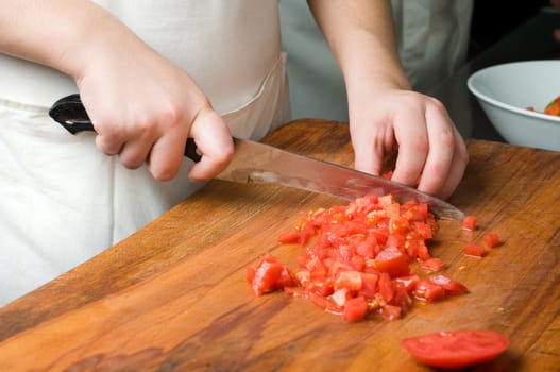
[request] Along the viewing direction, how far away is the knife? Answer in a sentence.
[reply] From the lens, the knife is about 0.964 m away.
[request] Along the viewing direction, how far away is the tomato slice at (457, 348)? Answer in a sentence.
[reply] From the lens, the tomato slice at (457, 348) is about 0.773 m away.
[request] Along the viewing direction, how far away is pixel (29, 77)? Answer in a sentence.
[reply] From the lens, pixel (29, 77) is about 0.933 m away.
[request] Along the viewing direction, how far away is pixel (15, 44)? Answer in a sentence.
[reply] From the lens, pixel (15, 44) is about 0.888 m away.
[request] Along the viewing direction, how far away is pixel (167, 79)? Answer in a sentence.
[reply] From the lens, pixel (167, 79) is about 0.889 m away.
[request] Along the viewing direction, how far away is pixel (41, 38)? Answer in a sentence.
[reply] From the lens, pixel (41, 38) is about 0.880 m away.
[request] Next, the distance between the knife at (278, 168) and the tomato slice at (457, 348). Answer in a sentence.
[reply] The estimated distance from the tomato slice at (457, 348) to the knife at (278, 168) is 0.248 m.
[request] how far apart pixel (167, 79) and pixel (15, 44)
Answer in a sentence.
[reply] The estimated distance from pixel (15, 44) to pixel (167, 79) is 0.110 m.
